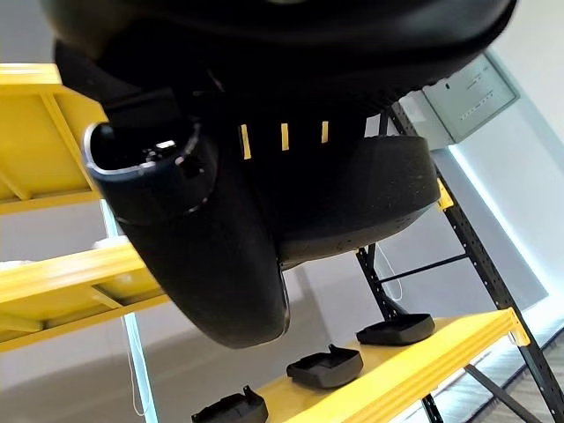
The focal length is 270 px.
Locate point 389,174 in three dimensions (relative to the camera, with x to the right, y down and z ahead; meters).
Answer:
(0.031, -0.013, 0.077)

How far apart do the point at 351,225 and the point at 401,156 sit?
0.027 metres

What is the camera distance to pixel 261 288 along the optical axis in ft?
0.230

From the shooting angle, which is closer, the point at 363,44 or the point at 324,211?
the point at 363,44

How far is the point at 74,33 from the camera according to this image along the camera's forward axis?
0.128 ft

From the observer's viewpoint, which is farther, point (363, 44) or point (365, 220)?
point (365, 220)

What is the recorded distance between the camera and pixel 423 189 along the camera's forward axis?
0.083 metres

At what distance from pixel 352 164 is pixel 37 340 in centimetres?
55.9

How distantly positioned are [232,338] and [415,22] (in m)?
0.085

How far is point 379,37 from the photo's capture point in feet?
0.143

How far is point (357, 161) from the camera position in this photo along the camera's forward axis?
0.074m

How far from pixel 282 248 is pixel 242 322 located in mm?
25

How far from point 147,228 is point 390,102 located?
61 mm

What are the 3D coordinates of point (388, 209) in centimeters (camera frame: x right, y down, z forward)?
(3.0, -0.3, 7.6)

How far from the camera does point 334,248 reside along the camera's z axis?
76mm

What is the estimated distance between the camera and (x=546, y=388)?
61.4cm

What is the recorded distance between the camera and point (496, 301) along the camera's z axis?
2.406 feet

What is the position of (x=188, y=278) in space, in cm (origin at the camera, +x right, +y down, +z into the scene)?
(-2.3, 1.4, 6.4)

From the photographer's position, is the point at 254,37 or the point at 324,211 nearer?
the point at 254,37

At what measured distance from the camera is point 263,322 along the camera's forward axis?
7.7 cm

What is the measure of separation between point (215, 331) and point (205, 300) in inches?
0.58
